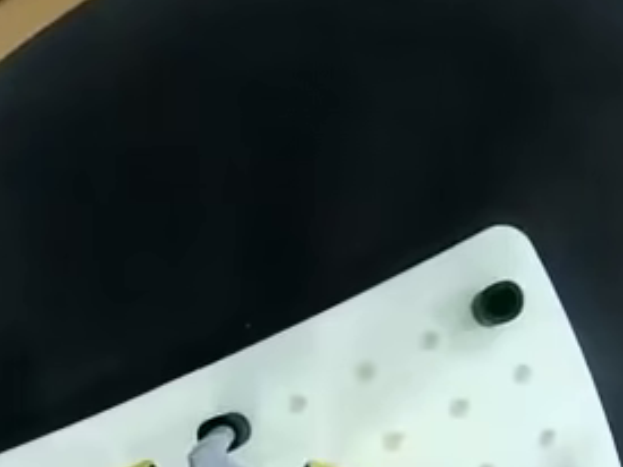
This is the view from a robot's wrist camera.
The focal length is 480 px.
1. For point (105, 143) and the board located at (454, 427), which is farther from the camera? Reply in plain English.
I think point (105, 143).
2. Please tell me the depth of point (621, 309) as seen from the camera. (in cm) Reply in plain English.
About 12.6 cm.
3. the depth at point (535, 191)? (in cm) Reply in plain English.
It's 13.9 cm away.
4. depth of point (485, 125)
(in cm) Reply in plain English.
Point (485, 125) sits about 14.7 cm away.
5. Find the depth of point (485, 105). (in cm) Reply in plain English.
14.9 cm from the camera.
